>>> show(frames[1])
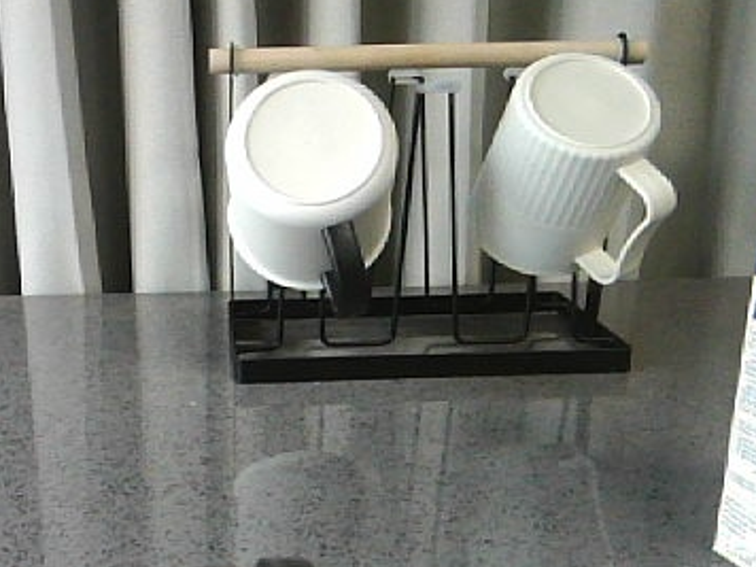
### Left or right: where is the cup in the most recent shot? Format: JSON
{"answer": "right"}

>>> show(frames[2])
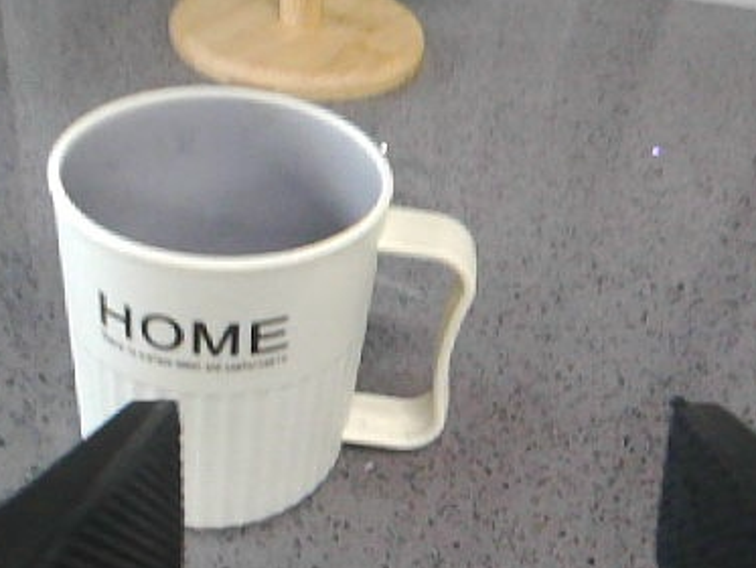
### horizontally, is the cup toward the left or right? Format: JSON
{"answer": "left"}

